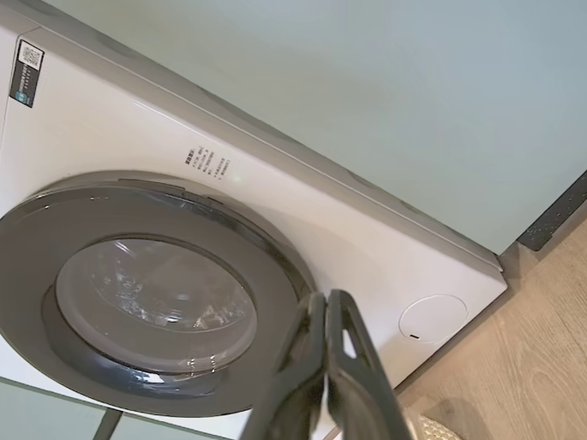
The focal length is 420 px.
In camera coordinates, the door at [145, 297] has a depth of 27.0 in.
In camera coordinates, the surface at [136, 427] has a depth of 34.4 in.
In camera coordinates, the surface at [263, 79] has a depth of 18.8 in.
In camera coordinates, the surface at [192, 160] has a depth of 20.5 in.
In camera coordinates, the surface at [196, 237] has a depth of 22.0 in.
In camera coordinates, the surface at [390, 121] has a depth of 19.8 in.
